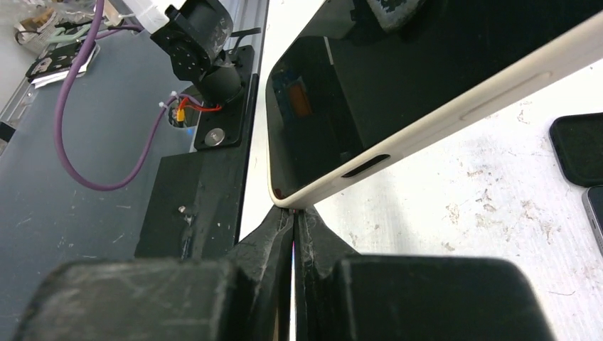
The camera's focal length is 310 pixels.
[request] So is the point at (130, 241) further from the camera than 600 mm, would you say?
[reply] Nope.
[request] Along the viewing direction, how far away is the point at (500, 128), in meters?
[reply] 0.327 m.
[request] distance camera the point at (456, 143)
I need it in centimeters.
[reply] 33.2 cm.
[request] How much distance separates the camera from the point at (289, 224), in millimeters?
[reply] 112 mm.
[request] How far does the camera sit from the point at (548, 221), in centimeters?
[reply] 27.1 cm.
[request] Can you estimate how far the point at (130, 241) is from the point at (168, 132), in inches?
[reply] 6.7 in.
